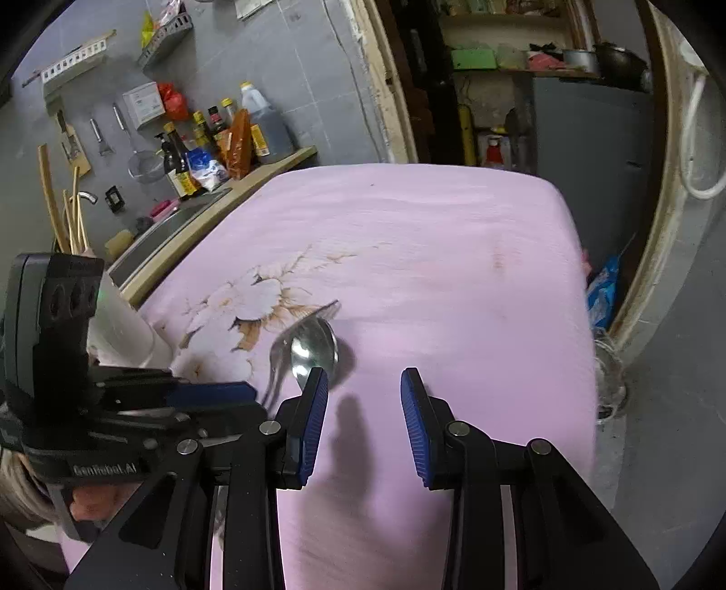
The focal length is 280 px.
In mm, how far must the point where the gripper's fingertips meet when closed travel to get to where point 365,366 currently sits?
26

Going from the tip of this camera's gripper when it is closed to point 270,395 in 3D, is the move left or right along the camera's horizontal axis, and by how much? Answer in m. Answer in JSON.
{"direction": "left", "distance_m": 0.057}

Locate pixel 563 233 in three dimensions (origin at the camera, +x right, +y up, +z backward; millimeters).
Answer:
(179, 62, -193)

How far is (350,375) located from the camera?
0.154 metres

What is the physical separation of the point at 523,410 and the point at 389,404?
66 millimetres

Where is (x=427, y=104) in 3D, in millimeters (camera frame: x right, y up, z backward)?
(307, 908, -1012)

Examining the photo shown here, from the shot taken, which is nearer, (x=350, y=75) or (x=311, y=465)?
(x=311, y=465)

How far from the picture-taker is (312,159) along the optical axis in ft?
2.253

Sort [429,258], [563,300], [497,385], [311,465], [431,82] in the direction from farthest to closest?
[431,82] → [429,258] → [563,300] → [497,385] → [311,465]

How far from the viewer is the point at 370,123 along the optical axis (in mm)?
565

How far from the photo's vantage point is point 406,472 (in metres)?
0.105

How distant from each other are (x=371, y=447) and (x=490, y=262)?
145 mm

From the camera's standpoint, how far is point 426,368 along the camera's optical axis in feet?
0.463

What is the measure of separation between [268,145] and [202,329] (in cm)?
58.4

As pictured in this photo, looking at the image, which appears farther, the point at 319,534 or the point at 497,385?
the point at 497,385

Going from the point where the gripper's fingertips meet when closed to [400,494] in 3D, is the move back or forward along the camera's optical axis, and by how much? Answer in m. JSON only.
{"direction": "back", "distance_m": 0.031}

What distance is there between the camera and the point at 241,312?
0.222 meters

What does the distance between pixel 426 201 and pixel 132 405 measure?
1.008 ft

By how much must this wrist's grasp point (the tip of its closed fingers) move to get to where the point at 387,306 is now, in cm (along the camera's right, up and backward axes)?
(1.7, 3.5, -5.5)

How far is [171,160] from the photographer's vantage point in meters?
0.654

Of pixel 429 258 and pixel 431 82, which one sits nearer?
pixel 429 258

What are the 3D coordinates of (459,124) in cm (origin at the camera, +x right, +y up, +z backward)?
(48.4, 87.3, -110.0)

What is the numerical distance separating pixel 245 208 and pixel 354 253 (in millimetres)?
269

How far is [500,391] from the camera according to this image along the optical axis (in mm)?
117

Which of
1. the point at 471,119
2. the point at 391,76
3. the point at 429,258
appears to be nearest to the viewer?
the point at 429,258

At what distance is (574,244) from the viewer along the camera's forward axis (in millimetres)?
187

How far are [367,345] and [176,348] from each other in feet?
0.607
